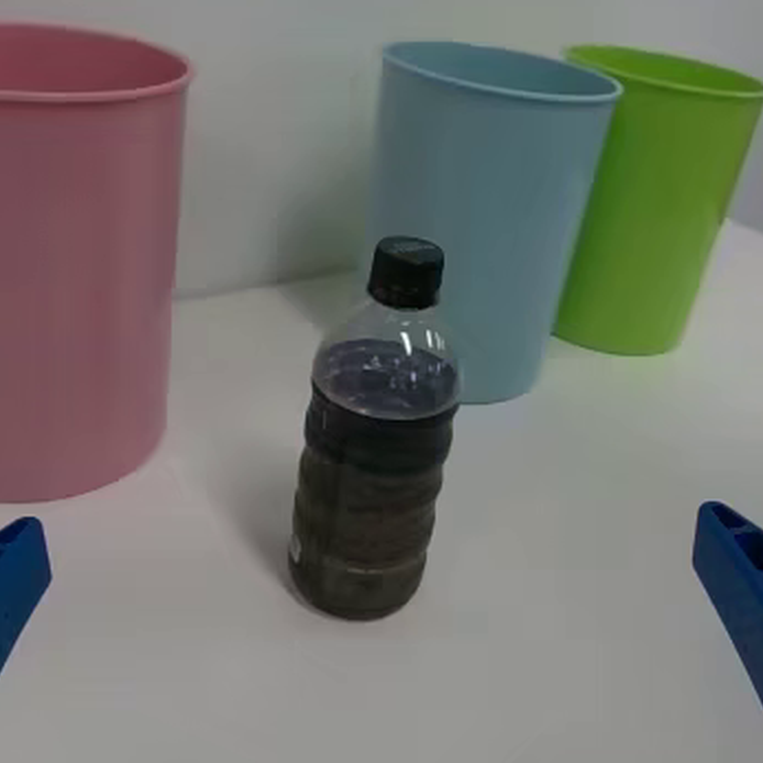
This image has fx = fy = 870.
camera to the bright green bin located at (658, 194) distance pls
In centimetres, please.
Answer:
64.9 cm
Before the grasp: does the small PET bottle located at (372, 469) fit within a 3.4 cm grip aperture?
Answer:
no
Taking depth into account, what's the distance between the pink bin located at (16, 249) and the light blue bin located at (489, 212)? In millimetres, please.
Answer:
282 mm
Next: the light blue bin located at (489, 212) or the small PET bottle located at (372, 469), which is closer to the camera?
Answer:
the small PET bottle
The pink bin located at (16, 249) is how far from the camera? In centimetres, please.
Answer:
39.4 cm
